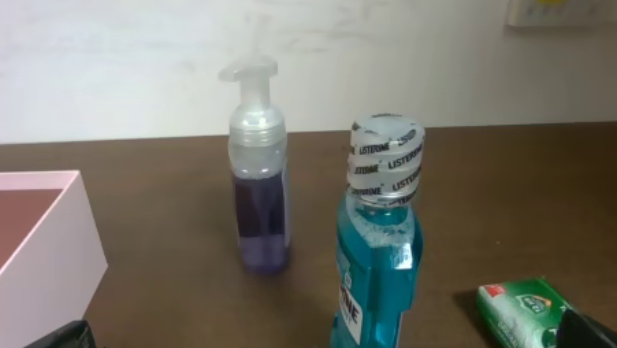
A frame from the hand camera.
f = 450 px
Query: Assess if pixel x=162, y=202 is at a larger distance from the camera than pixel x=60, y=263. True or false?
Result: true
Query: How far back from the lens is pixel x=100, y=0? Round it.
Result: Somewhere near 53 cm.
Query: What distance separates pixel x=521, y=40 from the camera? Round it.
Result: About 61 cm from the camera.
